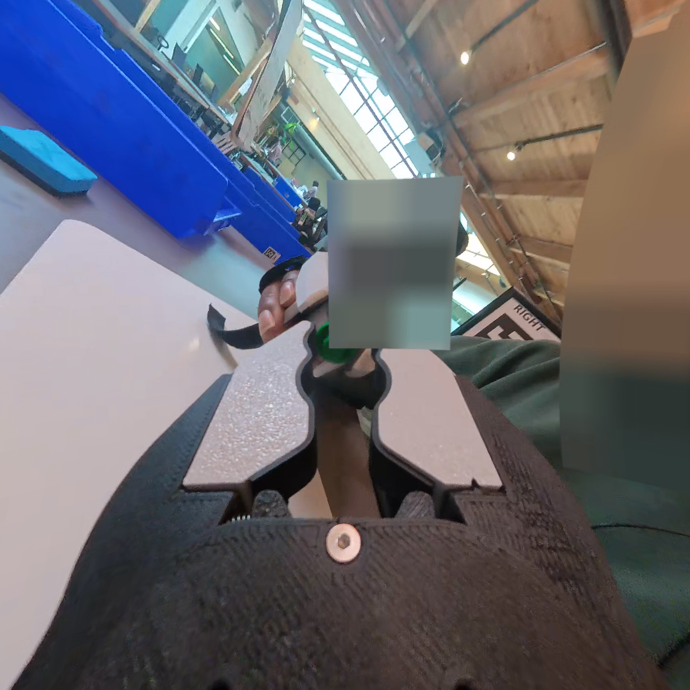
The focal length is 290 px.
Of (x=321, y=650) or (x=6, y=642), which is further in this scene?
(x=6, y=642)

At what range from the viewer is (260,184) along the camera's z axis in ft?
4.31

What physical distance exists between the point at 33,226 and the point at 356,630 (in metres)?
0.31

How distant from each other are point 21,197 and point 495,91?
4.87m

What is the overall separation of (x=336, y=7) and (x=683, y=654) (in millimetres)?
5998

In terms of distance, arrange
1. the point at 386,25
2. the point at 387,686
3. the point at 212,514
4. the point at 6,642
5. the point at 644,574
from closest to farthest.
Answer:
the point at 387,686 < the point at 212,514 < the point at 6,642 < the point at 644,574 < the point at 386,25

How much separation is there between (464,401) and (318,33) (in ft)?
22.22

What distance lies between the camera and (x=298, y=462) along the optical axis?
0.07 m

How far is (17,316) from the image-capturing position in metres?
0.16

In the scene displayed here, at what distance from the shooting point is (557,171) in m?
3.63

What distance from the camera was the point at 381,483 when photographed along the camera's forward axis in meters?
0.08

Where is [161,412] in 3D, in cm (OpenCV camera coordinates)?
(-11.6, 4.3, 18.3)

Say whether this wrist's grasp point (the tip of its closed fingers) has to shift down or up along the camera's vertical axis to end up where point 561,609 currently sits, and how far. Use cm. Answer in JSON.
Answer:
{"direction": "down", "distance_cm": 4.8}

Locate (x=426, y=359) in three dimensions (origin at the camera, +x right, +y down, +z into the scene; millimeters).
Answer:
(29, 5, 102)

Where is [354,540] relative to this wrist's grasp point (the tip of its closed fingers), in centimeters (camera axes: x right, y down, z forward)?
(0.2, 4.3, -9.3)

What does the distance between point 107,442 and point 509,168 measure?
18.162 ft

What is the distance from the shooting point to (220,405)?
0.08 m

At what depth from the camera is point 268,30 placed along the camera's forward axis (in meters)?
4.95

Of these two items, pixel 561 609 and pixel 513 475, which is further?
pixel 513 475

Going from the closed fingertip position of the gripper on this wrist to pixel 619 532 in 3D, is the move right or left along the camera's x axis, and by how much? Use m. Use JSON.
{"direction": "right", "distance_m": 0.191}

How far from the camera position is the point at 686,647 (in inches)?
6.11

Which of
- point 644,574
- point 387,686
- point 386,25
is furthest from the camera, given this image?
point 386,25

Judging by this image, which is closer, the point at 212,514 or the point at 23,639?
the point at 212,514

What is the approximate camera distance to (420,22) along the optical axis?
3.35 metres

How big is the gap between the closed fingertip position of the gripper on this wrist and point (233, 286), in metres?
0.32

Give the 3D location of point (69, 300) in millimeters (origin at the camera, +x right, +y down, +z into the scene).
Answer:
(-178, -28, 187)

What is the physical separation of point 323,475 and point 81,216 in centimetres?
31.7
